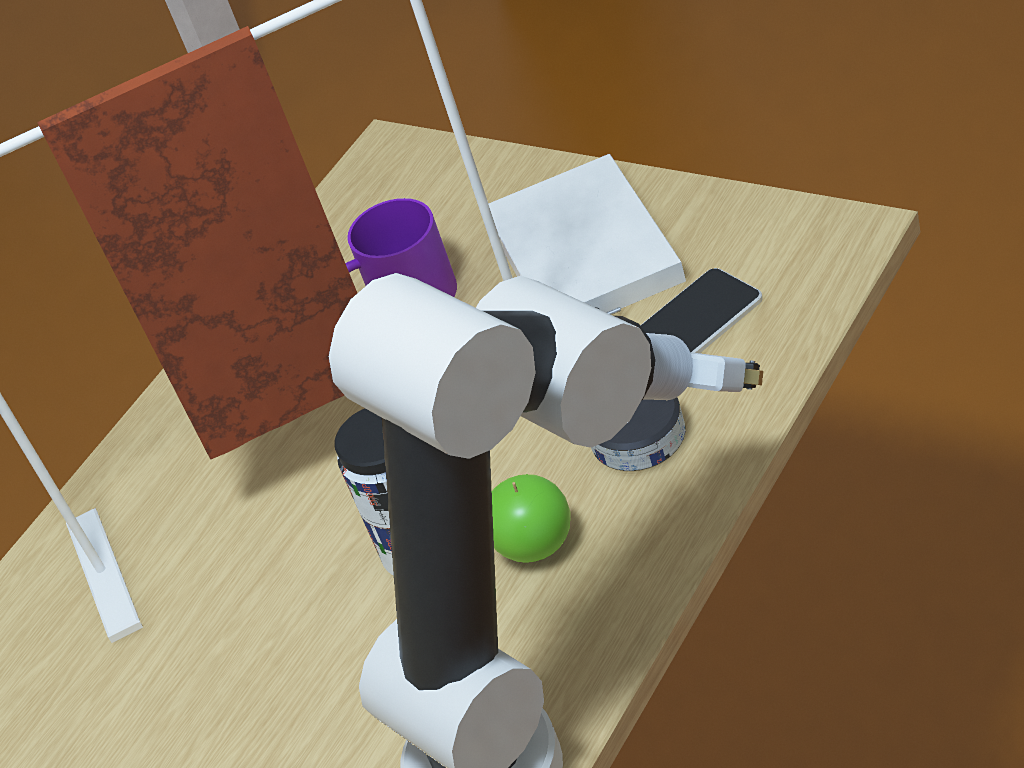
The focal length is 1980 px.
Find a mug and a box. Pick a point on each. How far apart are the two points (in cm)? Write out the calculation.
Mug: pixel (396, 235), depth ≈ 194.8 cm
Box: pixel (587, 237), depth ≈ 190.7 cm
Offset across the image ≈ 18.7 cm
Depth offset = 194.8 - 190.7 = 4.1 cm
Distance = √(offset across the image² + depth offset²) = √(18.7² + 4.1²) = 19.1 cm
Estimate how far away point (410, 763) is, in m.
1.508
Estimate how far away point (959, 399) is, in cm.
278.2
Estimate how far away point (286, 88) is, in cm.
374.8
